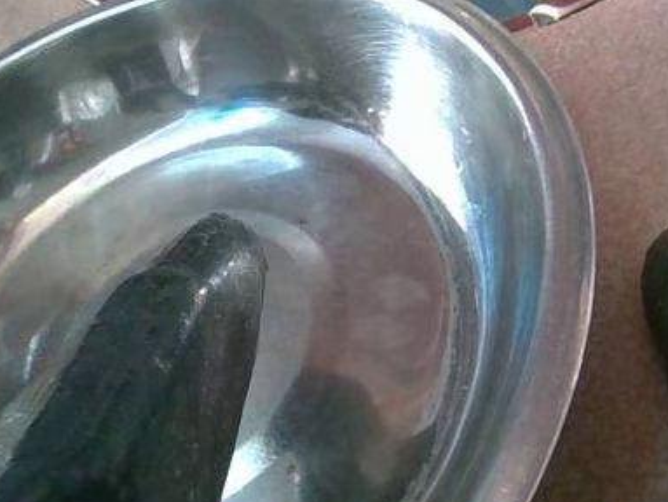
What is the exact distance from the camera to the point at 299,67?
0.479ft

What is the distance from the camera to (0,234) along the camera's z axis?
0.162 m

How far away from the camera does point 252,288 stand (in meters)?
0.103

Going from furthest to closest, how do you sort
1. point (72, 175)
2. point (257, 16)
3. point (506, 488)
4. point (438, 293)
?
1. point (72, 175)
2. point (257, 16)
3. point (438, 293)
4. point (506, 488)

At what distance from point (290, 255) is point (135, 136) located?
5.2cm

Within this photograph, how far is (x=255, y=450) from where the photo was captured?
0.385ft

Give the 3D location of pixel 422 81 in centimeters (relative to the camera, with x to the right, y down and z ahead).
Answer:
(1.6, -3.2, 12.8)

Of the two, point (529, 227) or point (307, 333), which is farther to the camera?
point (307, 333)

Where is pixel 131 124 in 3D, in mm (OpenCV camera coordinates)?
(-46, -29, 164)

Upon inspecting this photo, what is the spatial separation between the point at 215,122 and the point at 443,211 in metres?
0.062

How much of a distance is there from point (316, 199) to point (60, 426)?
0.286 feet

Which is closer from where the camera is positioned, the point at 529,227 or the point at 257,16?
the point at 529,227

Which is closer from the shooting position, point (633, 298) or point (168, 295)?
point (168, 295)

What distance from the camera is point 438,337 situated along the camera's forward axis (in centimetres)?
11.4

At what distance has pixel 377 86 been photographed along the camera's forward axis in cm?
13.7

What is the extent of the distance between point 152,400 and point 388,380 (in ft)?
0.185

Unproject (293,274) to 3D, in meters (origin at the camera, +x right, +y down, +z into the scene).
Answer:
(-0.007, 0.004, 0.137)

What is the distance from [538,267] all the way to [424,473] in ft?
0.121

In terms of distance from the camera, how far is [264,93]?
0.503 feet

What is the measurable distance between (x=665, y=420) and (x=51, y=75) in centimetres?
13.9

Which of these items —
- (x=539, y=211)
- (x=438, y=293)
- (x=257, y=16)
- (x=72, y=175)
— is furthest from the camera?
(x=72, y=175)

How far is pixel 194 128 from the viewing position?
0.531 ft

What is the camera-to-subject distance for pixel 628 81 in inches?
5.07
